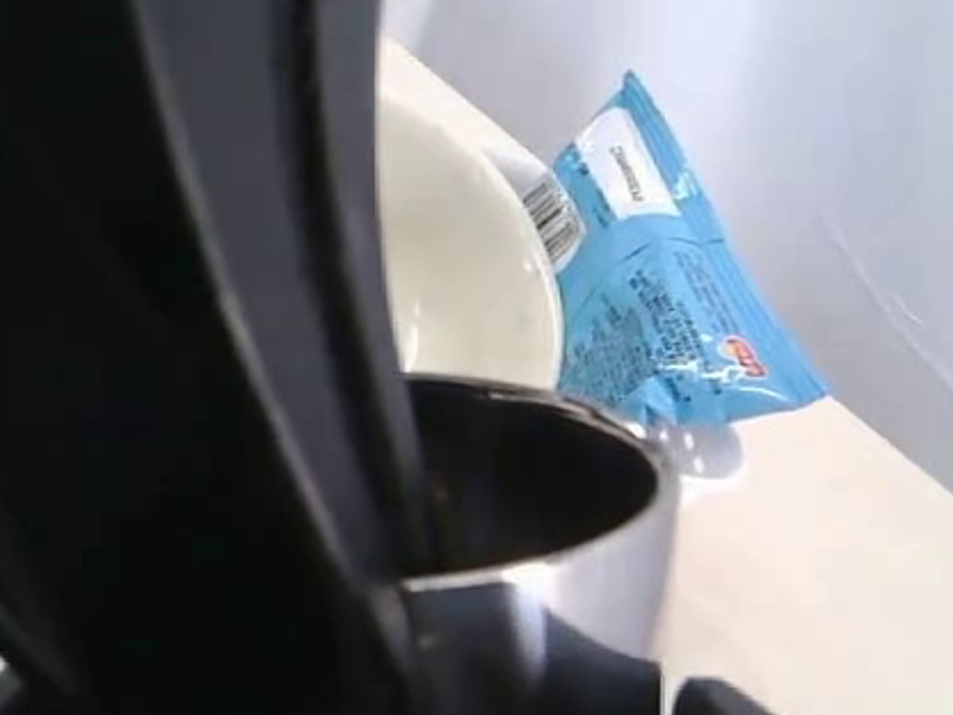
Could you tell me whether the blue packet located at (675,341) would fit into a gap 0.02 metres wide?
No.
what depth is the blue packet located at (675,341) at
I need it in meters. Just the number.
0.285
